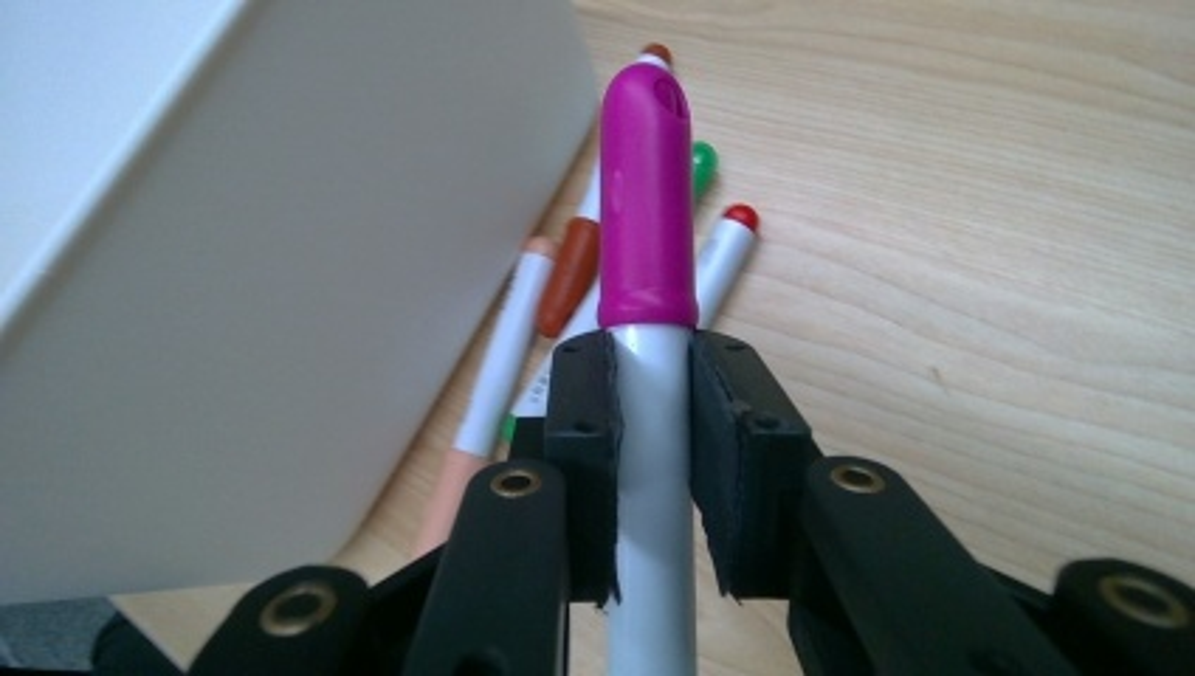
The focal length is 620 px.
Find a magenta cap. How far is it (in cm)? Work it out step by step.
Location: (646, 212)
Endpoints: (601, 194), (688, 192)
Span in the image = √((688 − 601)² + (194 − 192)²) = 87 px
Physical span ≈ 1.3 cm
Depth = focal length × physical span / span in the image = 620 × 1.3 / 87 = 9.3 cm
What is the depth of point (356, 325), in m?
0.181
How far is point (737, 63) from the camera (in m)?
0.259
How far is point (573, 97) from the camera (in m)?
0.233
